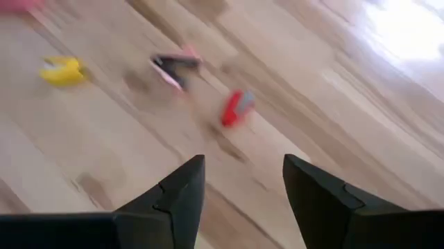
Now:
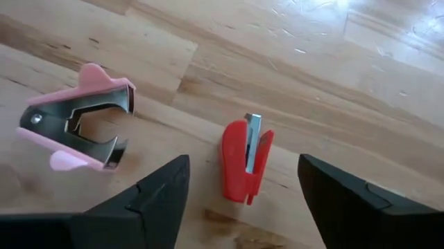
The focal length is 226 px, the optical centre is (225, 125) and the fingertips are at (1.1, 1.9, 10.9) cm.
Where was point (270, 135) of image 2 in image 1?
[253, 104]
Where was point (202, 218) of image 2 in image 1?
[207, 128]
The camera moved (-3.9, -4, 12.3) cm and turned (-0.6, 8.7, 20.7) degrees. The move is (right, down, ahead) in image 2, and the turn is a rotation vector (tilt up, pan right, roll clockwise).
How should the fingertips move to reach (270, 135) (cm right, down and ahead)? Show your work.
Same point in image 1: (253, 104)
Lens distortion: small
With the camera's turn undone = (253, 104) rotated by (0.6, -8.7, -20.7) degrees = (210, 99)
Parallax in x = 210 - 270 = -60 px
Pixels from centre = 210 - 225 = -15 px
Depth = (focal length * move right - pixels from centre * move ahead) / parallax = (226 * (-3.9) - (-15) * 12.3) / (-60) = (-881.4 - (-184.5)) / (-60) = -696.9 / (-60) = 11.6 cm
Right of the camera = (x - centre x) * depth / focal length = (270 - 225) * 11.6 / 226 = 2.3 cm
Down from the camera = (y - centre y) * depth / focal length = (135 - 125) * 11.6 / 226 = 0.5 cm
From the fingertips = (right, down, depth) - fingertips = (2.3, 0.5, 11.6) - (1.1, 1.9, 10.9) = (1.2, -1.4, 0.7) cm
Between the fingers? maybe
